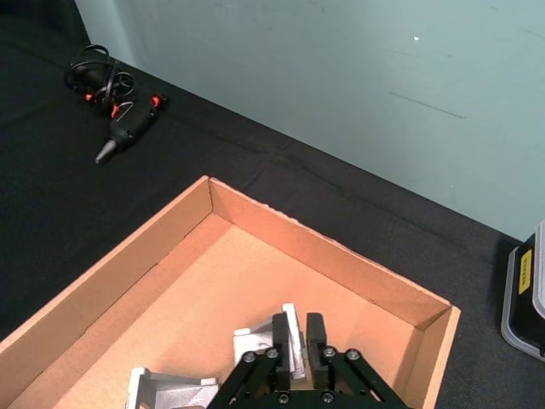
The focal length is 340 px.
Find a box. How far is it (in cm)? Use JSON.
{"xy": [215, 263], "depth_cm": 25.6}
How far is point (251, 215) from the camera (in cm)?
26.0
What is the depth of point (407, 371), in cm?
21.0
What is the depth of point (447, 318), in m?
0.20
